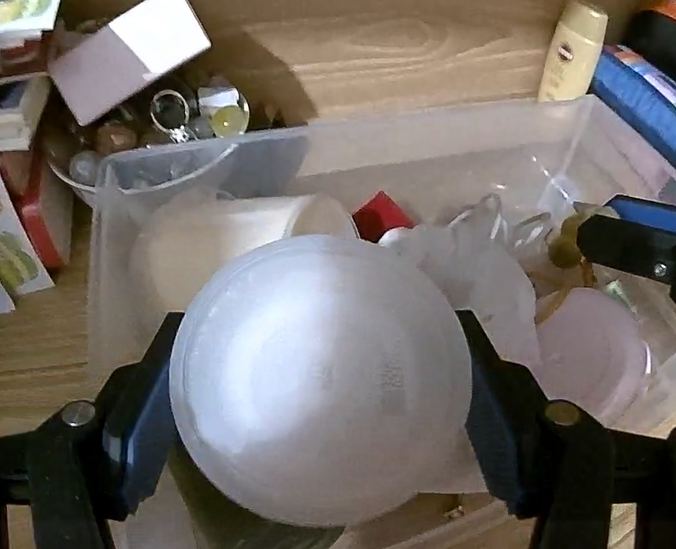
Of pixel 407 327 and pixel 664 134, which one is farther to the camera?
pixel 664 134

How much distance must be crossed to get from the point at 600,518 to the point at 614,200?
0.154 meters

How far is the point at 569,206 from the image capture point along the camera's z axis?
26.2 cm

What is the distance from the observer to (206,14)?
23.6 centimetres

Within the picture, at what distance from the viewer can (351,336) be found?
0.097 metres

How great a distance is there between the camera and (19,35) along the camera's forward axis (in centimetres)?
12.0

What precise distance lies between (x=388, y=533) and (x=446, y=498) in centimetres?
2.7

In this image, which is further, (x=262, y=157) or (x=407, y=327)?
(x=262, y=157)

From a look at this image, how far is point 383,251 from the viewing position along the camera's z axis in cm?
10.8

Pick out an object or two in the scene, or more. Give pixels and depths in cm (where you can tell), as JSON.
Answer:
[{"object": "pink box", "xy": [131, 50], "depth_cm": 17.4}, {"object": "pink lid", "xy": [598, 350], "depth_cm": 14.7}, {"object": "round translucent white bowl", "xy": [315, 380], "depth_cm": 9.3}, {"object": "clear plastic bin", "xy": [444, 135]}, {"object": "cream cup", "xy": [231, 235], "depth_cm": 14.6}]

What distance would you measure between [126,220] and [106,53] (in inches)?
3.00

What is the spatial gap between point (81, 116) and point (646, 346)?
252mm

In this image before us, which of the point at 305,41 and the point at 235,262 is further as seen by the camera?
the point at 305,41

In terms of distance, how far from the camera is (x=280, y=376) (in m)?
0.093

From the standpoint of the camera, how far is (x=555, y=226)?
27.0 centimetres

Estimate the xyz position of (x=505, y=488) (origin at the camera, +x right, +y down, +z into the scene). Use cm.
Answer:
(3.0, 4.0, 7.6)

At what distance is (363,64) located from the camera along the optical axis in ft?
0.984

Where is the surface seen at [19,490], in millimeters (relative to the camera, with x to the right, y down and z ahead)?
(-56, 42, 65)
